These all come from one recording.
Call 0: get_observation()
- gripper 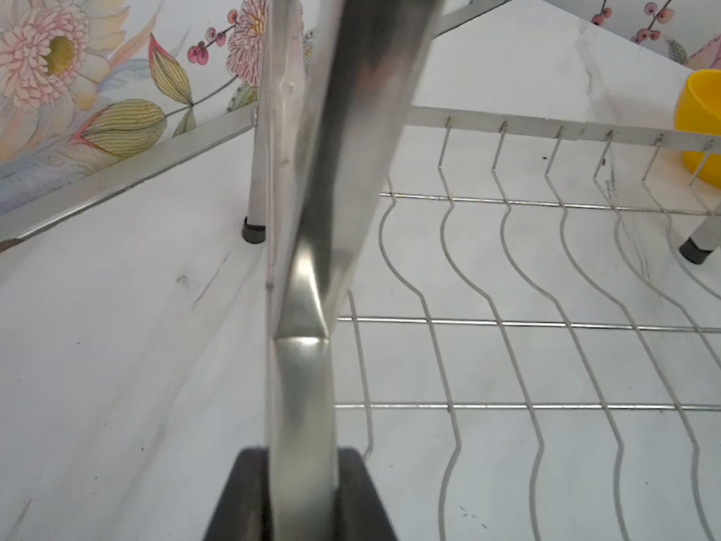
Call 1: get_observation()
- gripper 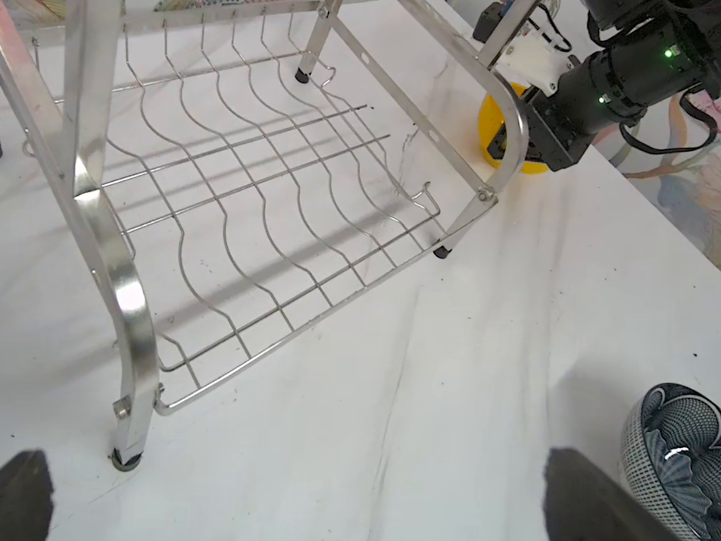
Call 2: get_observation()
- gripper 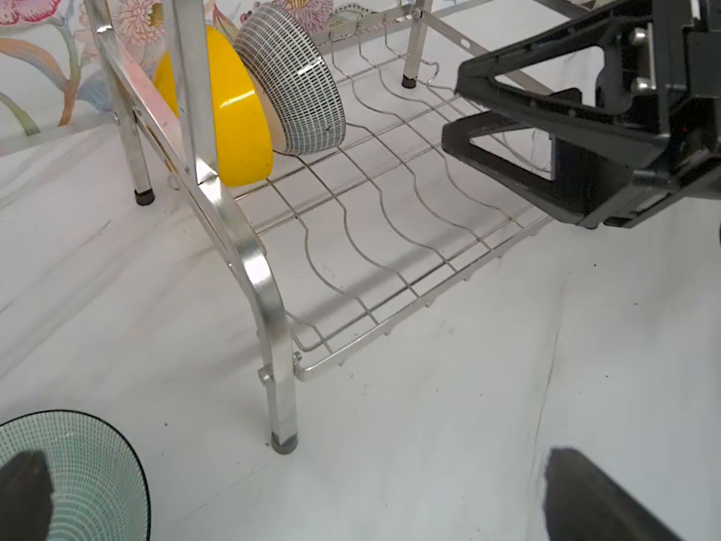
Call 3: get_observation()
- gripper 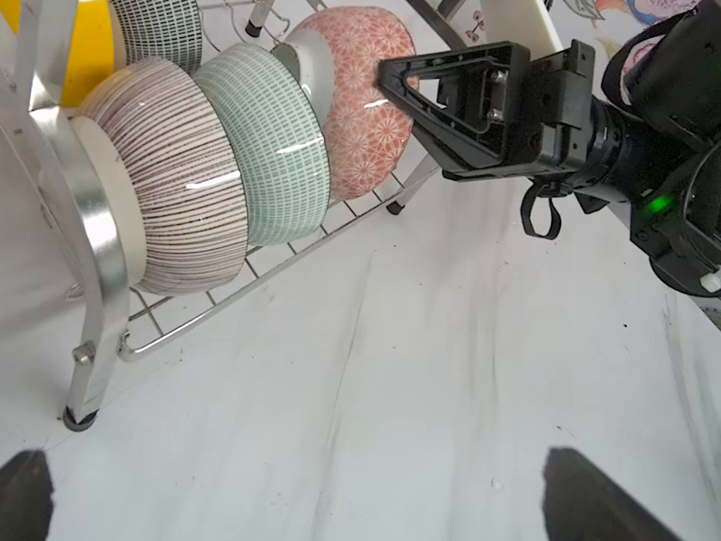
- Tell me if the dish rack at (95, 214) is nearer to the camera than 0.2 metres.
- yes
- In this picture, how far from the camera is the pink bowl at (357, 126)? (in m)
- 0.275 metres
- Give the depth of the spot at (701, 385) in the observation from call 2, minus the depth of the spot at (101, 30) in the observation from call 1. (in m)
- 0.248 metres
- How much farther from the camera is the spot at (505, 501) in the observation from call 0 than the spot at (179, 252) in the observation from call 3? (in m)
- 0.045 metres
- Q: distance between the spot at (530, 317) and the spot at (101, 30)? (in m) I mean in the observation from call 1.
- 0.444 metres
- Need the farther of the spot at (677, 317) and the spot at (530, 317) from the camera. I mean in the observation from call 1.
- the spot at (677, 317)
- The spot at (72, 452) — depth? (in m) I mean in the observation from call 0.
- 0.220 metres
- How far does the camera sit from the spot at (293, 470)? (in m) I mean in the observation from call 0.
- 0.083 metres
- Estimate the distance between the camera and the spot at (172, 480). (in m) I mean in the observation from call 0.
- 0.225 metres
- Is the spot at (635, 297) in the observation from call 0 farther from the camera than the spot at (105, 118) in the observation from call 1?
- yes
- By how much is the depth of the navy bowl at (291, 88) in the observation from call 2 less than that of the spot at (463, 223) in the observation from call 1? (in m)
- 0.126 metres
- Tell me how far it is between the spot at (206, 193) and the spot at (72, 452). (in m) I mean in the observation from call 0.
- 0.163 metres
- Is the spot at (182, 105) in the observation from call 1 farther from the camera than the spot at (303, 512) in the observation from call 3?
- yes
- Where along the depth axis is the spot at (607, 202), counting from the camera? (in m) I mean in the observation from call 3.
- 0.361 metres
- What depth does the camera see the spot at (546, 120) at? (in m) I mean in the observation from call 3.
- 0.275 metres
